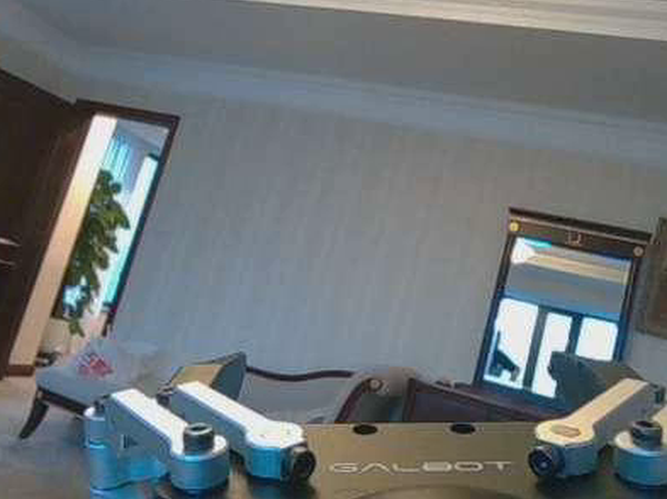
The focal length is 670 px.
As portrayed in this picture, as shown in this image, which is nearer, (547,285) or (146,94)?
(547,285)

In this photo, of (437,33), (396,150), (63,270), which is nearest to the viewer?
(437,33)

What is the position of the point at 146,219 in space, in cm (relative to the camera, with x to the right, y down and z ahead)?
(-123.7, -20.3, 448.3)

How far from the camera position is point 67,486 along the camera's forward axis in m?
3.098

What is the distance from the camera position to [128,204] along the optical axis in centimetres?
480.4

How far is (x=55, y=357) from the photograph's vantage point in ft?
17.143

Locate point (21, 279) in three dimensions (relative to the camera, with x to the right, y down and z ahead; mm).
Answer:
(-2140, 197, 4680)

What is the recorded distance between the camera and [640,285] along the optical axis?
3.355m

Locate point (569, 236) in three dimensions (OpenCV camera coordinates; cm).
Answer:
(125.2, -7.0, 349.5)

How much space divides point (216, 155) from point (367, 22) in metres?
1.567

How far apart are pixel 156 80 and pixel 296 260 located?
1738 millimetres

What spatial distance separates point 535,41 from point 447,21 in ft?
1.357

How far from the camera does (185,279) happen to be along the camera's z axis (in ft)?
14.069

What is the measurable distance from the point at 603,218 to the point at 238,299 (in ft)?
7.108

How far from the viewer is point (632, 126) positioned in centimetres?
350.3

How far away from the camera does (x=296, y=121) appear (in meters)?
4.246

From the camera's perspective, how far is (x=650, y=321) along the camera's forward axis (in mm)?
3308

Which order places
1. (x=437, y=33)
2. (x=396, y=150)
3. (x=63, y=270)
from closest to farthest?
(x=437, y=33) < (x=396, y=150) < (x=63, y=270)

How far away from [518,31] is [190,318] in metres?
2.572

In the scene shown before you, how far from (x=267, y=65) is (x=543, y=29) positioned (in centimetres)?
199.5

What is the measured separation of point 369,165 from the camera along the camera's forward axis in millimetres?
4012

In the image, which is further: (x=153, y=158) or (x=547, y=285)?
(x=153, y=158)

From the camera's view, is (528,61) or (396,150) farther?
(396,150)
